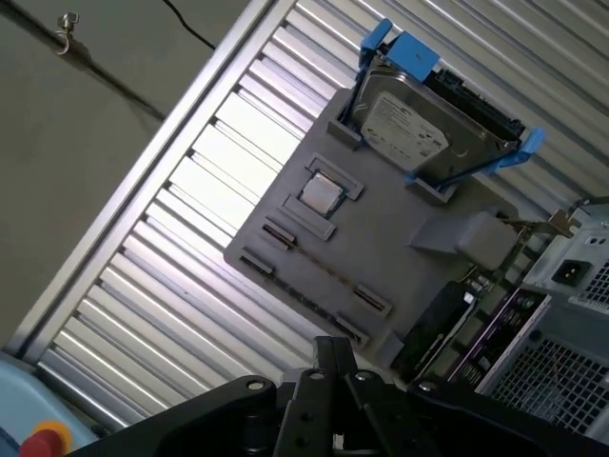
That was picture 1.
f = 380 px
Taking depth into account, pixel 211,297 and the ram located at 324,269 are 11.5 cm apart.
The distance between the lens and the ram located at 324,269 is 36.4 cm.
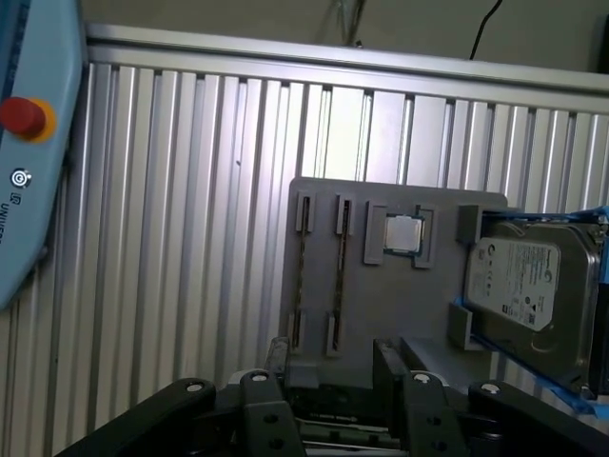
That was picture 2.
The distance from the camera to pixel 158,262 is 35.4 cm.
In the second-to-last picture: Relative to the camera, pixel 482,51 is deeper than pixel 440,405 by 27.2 cm.
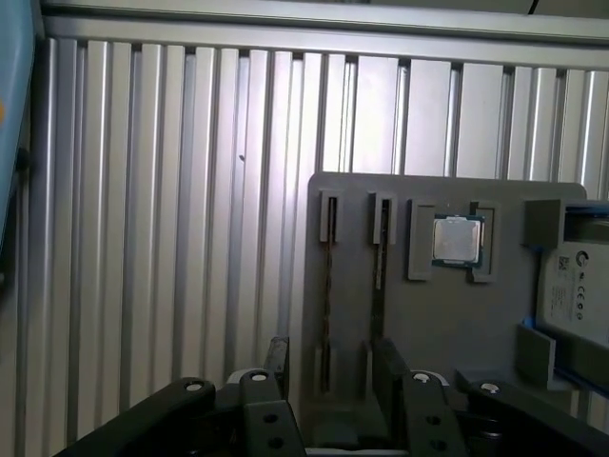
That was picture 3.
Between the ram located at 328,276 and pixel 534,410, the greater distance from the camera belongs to the ram located at 328,276.
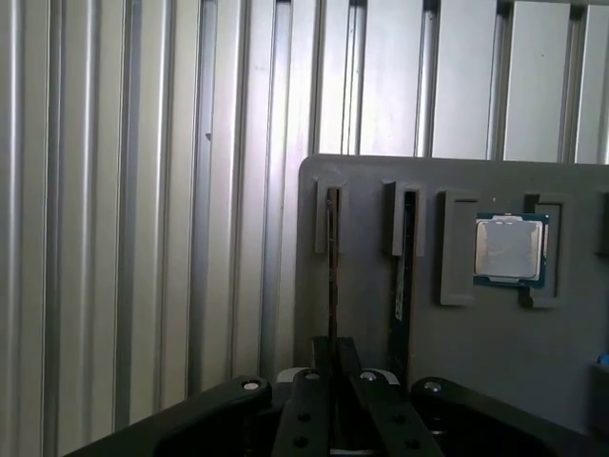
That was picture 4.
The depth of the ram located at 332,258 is 19.2 cm.
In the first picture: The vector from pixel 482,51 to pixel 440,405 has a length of 38.0 cm.
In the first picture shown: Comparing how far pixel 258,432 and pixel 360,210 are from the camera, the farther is pixel 360,210.
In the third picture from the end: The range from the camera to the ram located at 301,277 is 34.9 cm.
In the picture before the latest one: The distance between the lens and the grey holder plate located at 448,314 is 27.8 cm.
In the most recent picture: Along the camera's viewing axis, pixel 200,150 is 20.2 cm out.
